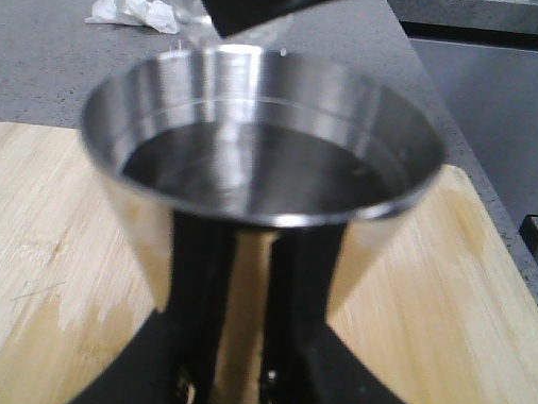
[request] If a horizontal line sweeps up the photo from its bottom edge, which would it touch first, the tissue at (127, 7) or the jigger cup at (262, 171)?
[reply] the jigger cup
[request] If someone slid the tissue at (127, 7) farther out on the gripper's same side, would it move right or left as seen by the camera?
[reply] left
[request] If the robot pushed the jigger cup at (262, 171) sideways toward the tissue at (127, 7), would it push to the right or left, as seen by the camera?
[reply] left
[request] A robot ignoring depth compares the image sizes of the jigger cup at (262, 171) and the tissue at (127, 7). Would it overestimate or underestimate the true size of the jigger cup at (262, 171) relative to the tissue at (127, 7)?
[reply] overestimate
